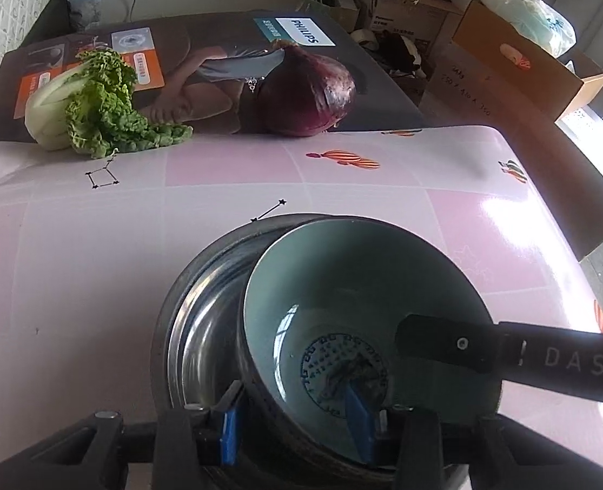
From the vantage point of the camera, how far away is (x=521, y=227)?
0.334 metres

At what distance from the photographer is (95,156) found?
0.300m

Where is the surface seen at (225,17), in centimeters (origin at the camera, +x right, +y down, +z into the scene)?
(-11.7, -36.4, 56.0)

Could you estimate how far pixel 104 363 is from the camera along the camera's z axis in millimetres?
195

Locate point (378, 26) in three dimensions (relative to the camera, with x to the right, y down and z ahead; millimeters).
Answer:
(264, -772, 1247)

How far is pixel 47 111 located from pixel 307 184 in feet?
0.795

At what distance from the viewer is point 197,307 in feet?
0.590

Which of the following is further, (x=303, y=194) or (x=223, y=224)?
(x=303, y=194)

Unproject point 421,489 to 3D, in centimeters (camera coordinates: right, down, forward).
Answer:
(2.2, 4.3, 6.0)

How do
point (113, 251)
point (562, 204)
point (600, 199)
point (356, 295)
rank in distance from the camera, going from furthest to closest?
point (562, 204) > point (600, 199) > point (113, 251) > point (356, 295)

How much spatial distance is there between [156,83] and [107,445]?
447 mm

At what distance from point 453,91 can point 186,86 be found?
68.8cm

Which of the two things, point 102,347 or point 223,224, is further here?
point 223,224

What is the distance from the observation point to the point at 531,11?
2.004 feet

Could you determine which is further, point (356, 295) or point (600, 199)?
point (600, 199)

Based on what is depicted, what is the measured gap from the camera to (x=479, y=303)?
0.165m

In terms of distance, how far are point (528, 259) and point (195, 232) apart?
0.896 ft

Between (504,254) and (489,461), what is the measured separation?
0.274 m

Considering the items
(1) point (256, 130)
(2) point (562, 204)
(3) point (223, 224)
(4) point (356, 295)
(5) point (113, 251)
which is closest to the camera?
(4) point (356, 295)

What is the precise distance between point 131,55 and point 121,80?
17.7 centimetres

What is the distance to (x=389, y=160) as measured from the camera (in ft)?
1.153

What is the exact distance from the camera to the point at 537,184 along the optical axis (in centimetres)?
77.2

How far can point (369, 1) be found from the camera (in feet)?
4.025
